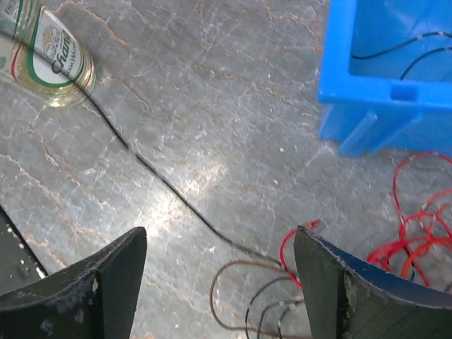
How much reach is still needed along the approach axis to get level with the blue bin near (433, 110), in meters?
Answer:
0.034 m
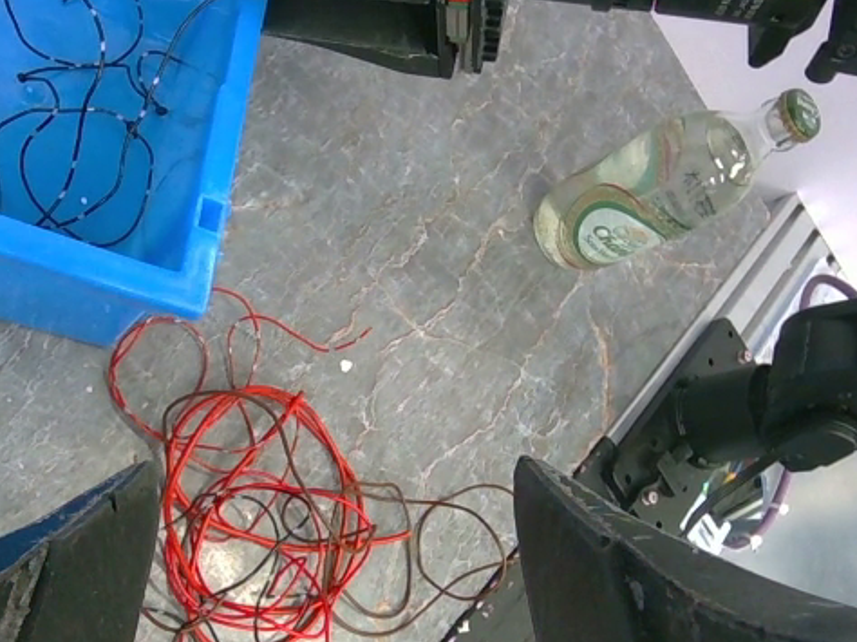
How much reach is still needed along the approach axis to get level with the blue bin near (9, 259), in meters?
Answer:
0.088 m
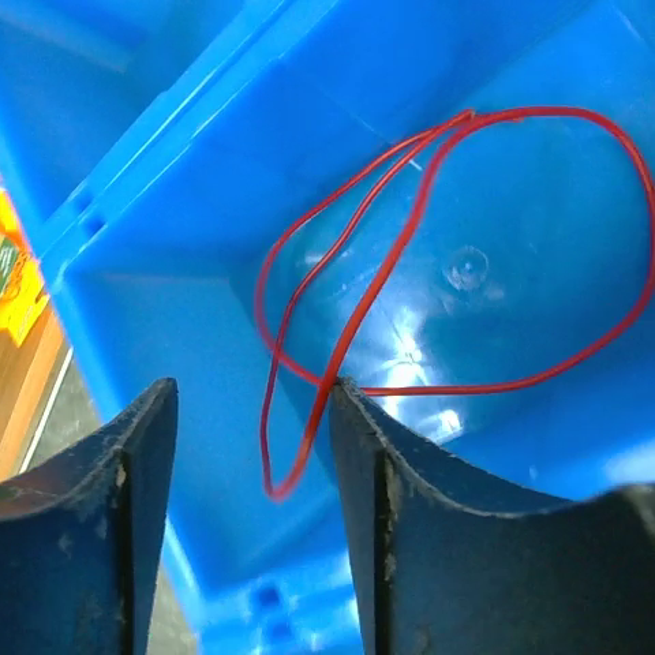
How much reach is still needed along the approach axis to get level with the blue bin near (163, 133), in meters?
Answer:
0.082 m
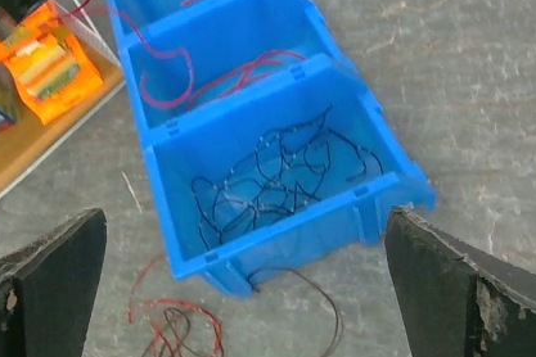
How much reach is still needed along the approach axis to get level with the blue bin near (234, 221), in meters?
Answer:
0.216 m
